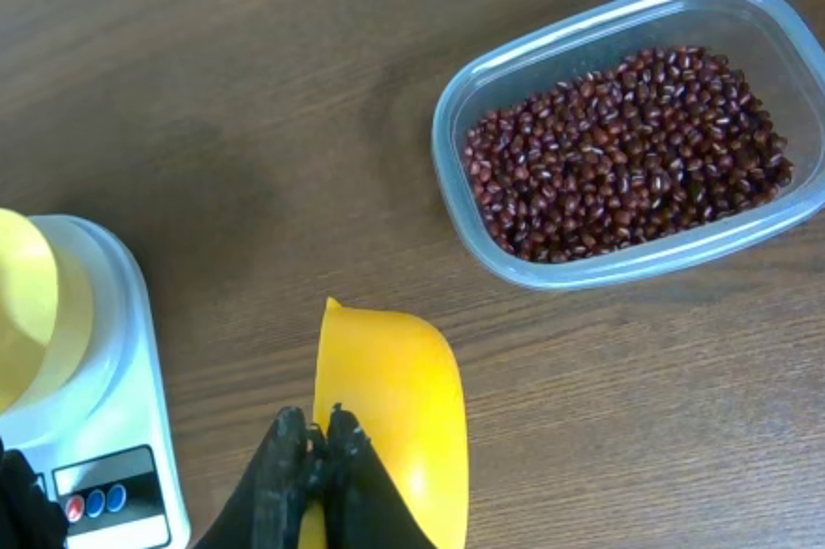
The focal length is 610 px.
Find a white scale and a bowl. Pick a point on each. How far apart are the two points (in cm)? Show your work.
White scale: at (89, 433), depth ≈ 35.3 cm
Bowl: at (722, 14), depth ≈ 27.2 cm
Difference across the image ≈ 38.4 cm
Depth difference = 35.3 - 27.2 = 8.1 cm
Straight-line distance = √(difference across the image² + depth difference²) = √(38.4² + 8.1²) = 39.2 cm
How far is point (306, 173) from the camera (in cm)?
38.5
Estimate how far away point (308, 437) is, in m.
0.085
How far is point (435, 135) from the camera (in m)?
0.286
